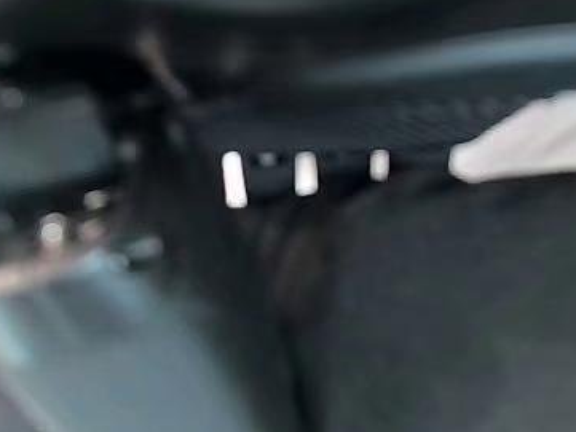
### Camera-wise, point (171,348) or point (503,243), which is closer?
point (171,348)

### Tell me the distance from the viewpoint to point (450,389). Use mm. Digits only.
73

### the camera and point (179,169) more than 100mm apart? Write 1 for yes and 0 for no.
0

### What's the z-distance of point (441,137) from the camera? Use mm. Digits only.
78

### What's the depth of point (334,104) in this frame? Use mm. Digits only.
63

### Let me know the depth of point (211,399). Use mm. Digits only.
60

